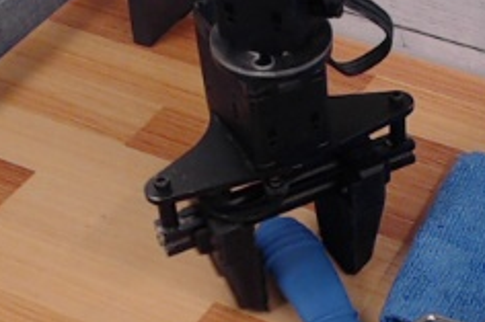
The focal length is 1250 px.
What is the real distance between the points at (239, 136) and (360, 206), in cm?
5.4
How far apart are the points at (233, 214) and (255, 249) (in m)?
0.017
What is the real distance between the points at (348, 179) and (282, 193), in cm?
2.5
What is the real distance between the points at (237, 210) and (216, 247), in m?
0.015
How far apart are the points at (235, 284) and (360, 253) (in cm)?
5.3
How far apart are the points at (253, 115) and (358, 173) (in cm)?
5.6
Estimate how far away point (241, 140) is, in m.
0.434
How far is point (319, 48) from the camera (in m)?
0.402
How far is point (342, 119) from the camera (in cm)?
44.8
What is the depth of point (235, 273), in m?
0.448
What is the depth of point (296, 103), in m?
0.417
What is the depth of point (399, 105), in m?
0.453
